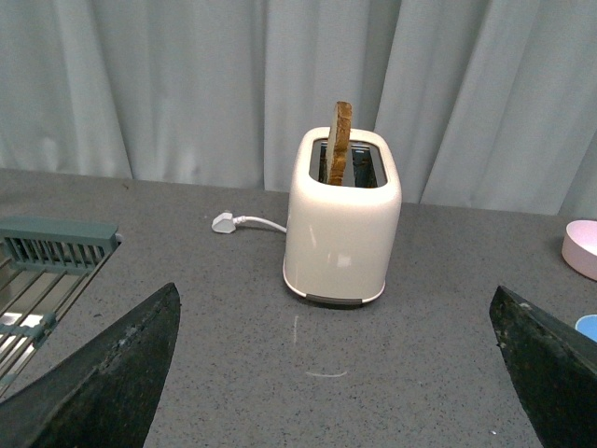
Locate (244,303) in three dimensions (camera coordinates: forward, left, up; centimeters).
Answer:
(48.2, 6.8, -9.6)

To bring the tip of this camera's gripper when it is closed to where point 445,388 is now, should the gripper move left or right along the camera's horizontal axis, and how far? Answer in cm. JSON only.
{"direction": "right", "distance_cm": 14.7}

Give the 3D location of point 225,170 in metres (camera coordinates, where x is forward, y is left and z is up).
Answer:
(0.740, 0.144, 0.117)

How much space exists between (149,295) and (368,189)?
1.018 ft

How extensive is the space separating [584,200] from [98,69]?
0.92 m

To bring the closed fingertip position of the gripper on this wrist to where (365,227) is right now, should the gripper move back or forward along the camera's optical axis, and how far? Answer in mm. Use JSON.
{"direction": "forward", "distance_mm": 305}

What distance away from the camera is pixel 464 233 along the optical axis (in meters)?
0.65

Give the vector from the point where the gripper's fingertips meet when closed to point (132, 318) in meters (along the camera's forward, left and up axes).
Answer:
(-0.020, 0.047, -0.001)

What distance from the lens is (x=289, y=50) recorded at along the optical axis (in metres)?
0.60

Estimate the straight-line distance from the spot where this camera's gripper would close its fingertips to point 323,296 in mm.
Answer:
369

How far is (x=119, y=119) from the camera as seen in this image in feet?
2.31

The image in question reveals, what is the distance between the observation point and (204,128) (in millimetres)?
693

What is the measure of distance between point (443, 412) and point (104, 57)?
0.73 metres

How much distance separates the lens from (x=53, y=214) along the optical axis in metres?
0.64

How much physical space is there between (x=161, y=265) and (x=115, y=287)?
68 millimetres

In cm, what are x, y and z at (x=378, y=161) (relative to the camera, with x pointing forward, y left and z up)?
(47.7, -10.3, 8.6)

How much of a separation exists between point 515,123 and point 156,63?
62.2 centimetres

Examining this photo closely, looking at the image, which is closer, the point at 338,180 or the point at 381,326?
the point at 338,180

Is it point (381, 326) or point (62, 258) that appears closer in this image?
point (381, 326)

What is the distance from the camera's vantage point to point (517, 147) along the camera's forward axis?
0.65 m

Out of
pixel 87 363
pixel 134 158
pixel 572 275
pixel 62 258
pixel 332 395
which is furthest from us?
pixel 134 158

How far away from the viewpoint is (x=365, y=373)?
0.41 metres

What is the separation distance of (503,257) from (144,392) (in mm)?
630

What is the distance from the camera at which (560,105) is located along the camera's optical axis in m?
0.60

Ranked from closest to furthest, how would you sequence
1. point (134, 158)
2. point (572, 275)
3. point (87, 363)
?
point (87, 363) < point (572, 275) < point (134, 158)

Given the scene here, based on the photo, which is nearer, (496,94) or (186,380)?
(186,380)

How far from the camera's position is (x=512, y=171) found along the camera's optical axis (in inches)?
26.41
